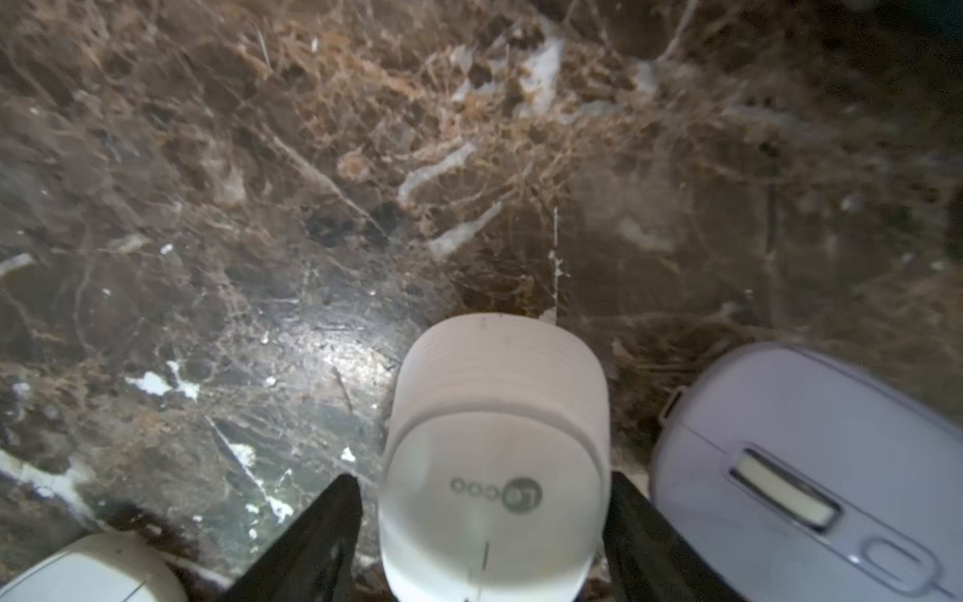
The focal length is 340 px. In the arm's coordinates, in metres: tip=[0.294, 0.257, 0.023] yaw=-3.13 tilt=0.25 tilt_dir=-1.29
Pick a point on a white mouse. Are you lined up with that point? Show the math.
White mouse: at (495, 443)
Spot straight below the gripper: (481, 492)
Error right in the picture ≈ 0.004 m
Error up in the picture ≈ 0.026 m
Picture right, in the arm's axes = (cos(yaw), sin(yaw)) = (cos(-3.13), sin(-3.13)) = (-1.000, -0.012)
Picture up, in the arm's axes = (-sin(yaw), cos(yaw)) = (0.012, -1.000)
Move = error right × picture right + error up × picture up = 0.004 × (-1.000, -0.012) + 0.026 × (0.012, -1.000) = (-0.004, -0.026) m
Target = tip + move = (0.294, 0.257) + (-0.004, -0.026) = (0.290, 0.231) m
Distance to move = √((-0.004)² + (-0.026)²) = 0.026 m
Lined up (within 0.02 m)? 0.026 ≥ 0.02, so no
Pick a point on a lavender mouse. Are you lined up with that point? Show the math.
Lavender mouse: at (802, 469)
Spot straight below the gripper: (481, 492)
Error right in the picture ≈ 0.069 m
Error up in the picture ≈ 0.022 m
Picture right, in the arm's axes = (cos(yaw), sin(yaw)) = (cos(-3.13), sin(-3.13)) = (-1.000, -0.012)
Picture up, in the arm's axes = (-sin(yaw), cos(yaw)) = (0.012, -1.000)
Move = error right × picture right + error up × picture up = 0.069 × (-1.000, -0.012) + 0.022 × (0.012, -1.000) = (-0.069, -0.023) m
Target = tip + move = (0.294, 0.257) + (-0.069, -0.023) = (0.225, 0.234) m
Distance to move = √((-0.069)² + (-0.023)²) = 0.073 m
Lined up (within 0.02 m)? 0.073 ≥ 0.02, so no
